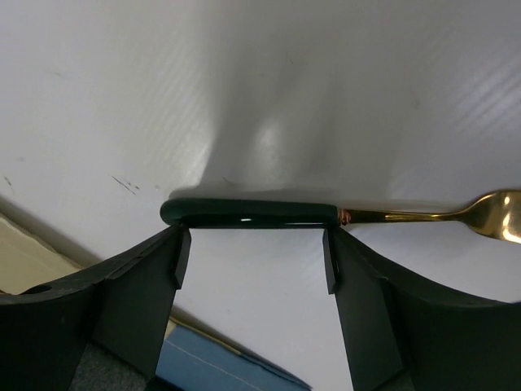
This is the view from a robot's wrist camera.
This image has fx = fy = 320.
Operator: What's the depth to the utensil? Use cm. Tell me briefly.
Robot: In camera coordinates, the utensil has a depth of 13.0 centimeters.
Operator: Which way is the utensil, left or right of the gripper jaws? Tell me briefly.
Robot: To reach the utensil, the hand has to go right.
